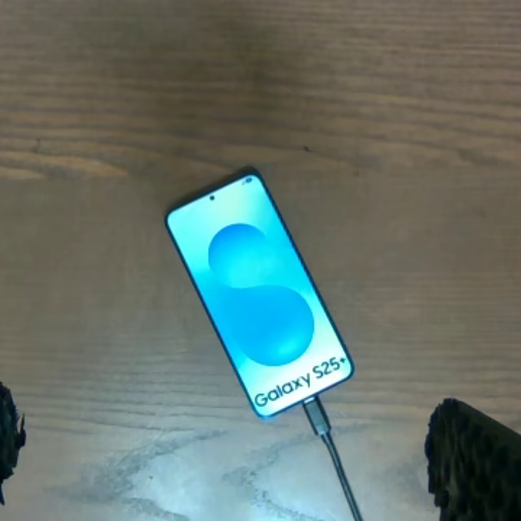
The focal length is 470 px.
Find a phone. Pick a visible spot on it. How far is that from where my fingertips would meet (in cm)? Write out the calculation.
Where the fingertips would meet: at (219, 427), depth: about 9.5 cm
Phone: at (227, 230), depth: about 32.7 cm
Forward = object depth - fingertip depth = 32.7 - 9.5 = 23.2 cm
Right of the fingertips: about 0.3 cm
Down from the fingertips: about -5.4 cm
Straight-line distance = sqrt(forward^2 + right^2 + down^2) = sqrt(23.2^2 + 0.3^2 + (-5.4)^2) = 23.8 cm
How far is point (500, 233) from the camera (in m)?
0.34
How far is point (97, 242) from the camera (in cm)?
33.4
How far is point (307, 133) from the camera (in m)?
0.34
